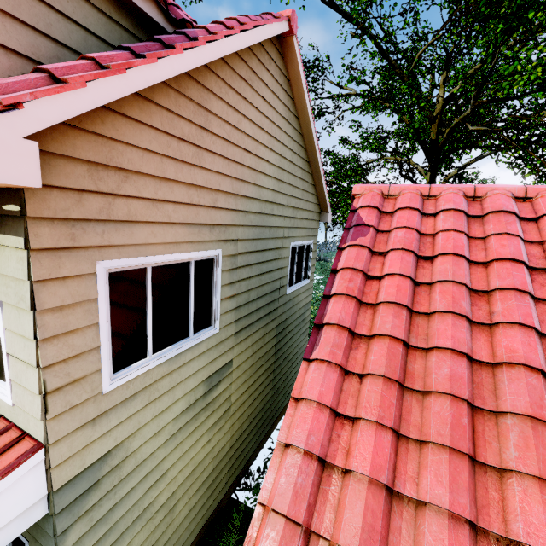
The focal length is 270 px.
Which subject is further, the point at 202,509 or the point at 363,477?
the point at 202,509

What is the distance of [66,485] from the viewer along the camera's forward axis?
2633 mm

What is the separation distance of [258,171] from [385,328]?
11.9 feet

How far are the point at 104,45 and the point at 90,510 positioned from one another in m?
4.89

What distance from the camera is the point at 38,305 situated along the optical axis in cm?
221

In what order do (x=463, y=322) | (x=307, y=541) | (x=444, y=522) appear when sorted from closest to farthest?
(x=444, y=522)
(x=307, y=541)
(x=463, y=322)

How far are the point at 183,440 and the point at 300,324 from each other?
529 centimetres

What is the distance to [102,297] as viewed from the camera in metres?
2.69

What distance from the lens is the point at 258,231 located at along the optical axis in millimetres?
5434

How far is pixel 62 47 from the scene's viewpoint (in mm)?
2504

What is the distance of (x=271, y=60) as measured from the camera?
196 inches

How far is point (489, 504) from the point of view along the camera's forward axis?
2.01 m

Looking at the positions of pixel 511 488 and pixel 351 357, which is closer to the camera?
pixel 511 488

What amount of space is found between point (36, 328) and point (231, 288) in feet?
9.34

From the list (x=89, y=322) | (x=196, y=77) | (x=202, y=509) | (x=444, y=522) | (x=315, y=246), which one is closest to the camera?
(x=444, y=522)

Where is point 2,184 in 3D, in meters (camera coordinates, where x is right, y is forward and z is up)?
(-1.80, 1.82, 0.59)

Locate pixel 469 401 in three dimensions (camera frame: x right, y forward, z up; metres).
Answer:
(1.71, 2.37, -1.12)

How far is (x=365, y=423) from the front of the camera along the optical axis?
2.46 metres

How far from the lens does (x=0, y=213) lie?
218 centimetres

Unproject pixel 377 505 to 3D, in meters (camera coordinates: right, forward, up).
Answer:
(0.80, 2.10, -1.79)

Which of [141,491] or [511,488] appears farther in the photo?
[141,491]

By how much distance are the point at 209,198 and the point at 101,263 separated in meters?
1.79

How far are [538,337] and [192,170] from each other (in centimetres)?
418
